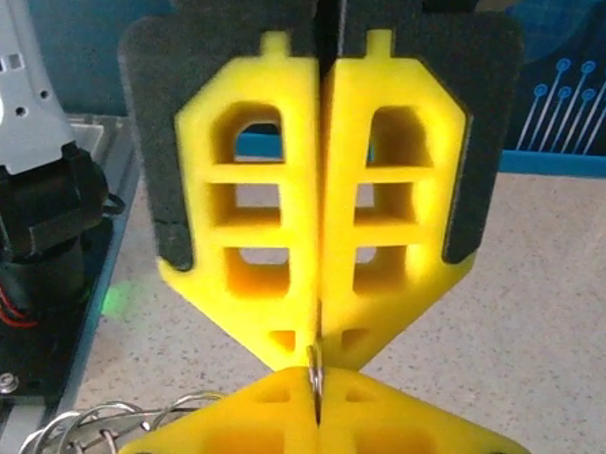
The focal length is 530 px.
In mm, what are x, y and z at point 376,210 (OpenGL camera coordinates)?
(12, 3, -89)

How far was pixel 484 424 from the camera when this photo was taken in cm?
40.8

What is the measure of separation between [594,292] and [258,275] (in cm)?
54.6

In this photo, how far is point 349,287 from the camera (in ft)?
0.291

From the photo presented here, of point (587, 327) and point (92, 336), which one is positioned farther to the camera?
point (587, 327)

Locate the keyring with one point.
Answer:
(316, 373)

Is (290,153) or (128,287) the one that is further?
(128,287)

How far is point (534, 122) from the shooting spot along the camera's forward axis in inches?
29.69

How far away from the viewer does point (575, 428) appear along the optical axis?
16.31 inches

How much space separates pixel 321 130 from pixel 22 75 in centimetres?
30.2

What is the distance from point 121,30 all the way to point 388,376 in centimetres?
49.5

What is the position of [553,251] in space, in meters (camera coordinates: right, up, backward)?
(0.279, -0.027, -0.585)

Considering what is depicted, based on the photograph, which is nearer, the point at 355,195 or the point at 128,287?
the point at 355,195

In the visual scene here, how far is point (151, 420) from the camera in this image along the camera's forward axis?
1.244 feet

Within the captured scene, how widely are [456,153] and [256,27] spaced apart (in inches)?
1.35

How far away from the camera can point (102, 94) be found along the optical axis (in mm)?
674

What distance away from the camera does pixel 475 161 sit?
0.079m

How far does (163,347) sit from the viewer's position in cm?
42.8
